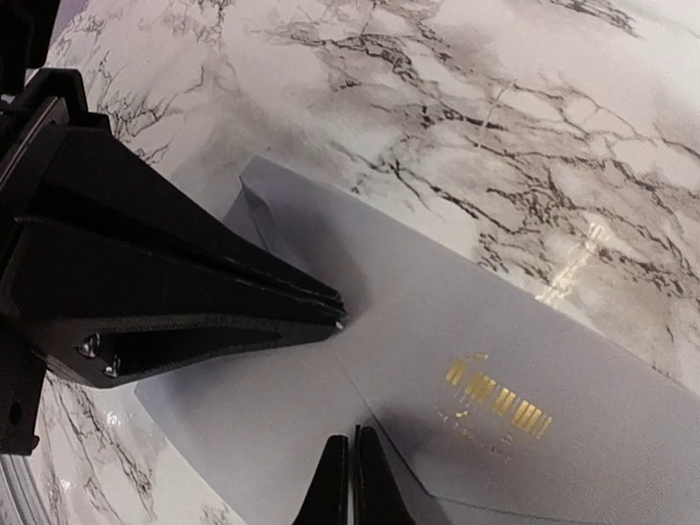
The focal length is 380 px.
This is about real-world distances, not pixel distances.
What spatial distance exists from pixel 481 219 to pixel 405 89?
0.178 ft

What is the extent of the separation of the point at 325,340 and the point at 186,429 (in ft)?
0.22

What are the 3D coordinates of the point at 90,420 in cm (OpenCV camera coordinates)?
(-12.2, 7.8, 14.4)

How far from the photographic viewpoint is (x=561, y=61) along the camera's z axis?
10.1cm

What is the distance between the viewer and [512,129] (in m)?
0.10

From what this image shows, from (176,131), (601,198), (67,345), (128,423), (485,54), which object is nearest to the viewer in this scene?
(67,345)

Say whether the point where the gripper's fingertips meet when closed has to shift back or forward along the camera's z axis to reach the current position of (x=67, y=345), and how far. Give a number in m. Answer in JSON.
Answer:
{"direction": "back", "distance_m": 0.030}

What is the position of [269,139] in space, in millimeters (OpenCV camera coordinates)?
(-27, -46, 137)

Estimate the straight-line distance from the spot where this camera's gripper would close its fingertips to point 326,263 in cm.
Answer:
5.6

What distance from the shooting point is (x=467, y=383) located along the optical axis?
0.09m

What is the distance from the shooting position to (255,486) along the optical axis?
107 mm

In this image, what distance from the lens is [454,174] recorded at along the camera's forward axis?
4.23 inches

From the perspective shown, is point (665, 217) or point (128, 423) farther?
point (128, 423)

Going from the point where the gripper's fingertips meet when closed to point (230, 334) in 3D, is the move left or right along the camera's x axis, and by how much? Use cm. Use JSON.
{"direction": "left", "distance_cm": 3.1}

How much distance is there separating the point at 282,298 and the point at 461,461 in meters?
0.06

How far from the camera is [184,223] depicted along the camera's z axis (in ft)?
0.25

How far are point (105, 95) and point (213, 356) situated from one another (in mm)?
217

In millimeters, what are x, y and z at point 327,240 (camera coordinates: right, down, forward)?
(-4, -6, 118)

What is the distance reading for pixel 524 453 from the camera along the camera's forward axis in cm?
8.2

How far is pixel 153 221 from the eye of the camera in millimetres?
72

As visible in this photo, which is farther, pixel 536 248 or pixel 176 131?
pixel 176 131

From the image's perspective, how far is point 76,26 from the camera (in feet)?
1.02

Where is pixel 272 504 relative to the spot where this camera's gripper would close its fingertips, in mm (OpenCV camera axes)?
(-23, 27, 10)

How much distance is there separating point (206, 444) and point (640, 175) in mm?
167

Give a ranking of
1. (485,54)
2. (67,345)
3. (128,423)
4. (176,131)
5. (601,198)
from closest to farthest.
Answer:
1. (67,345)
2. (601,198)
3. (485,54)
4. (128,423)
5. (176,131)

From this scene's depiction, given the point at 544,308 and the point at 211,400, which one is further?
the point at 211,400

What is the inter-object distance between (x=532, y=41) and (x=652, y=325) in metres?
0.10
